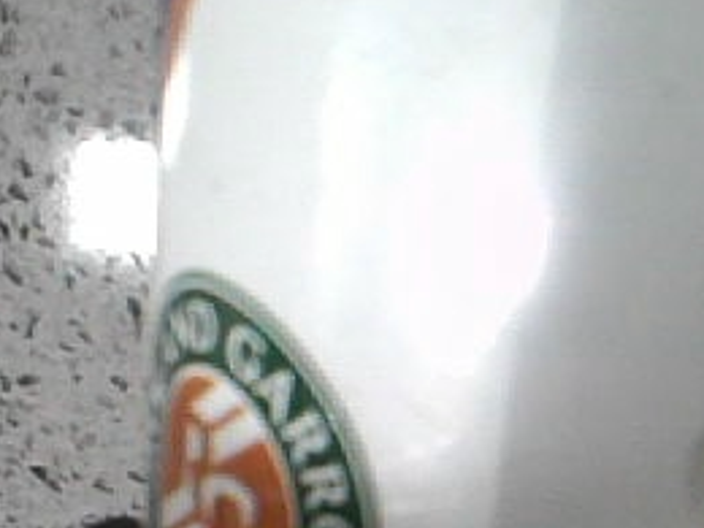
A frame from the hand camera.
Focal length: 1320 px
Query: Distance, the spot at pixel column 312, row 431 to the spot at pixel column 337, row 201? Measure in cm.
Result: Approximately 1.3 centimetres.
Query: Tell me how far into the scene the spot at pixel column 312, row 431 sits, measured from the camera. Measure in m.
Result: Approximately 0.076 metres.
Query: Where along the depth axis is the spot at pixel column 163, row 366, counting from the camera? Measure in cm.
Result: Approximately 8.5 centimetres.
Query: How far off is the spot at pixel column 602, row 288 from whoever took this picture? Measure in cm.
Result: Approximately 6.8 centimetres.
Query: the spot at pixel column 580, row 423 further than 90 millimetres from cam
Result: No.
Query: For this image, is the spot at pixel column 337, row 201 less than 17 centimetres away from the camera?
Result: Yes.
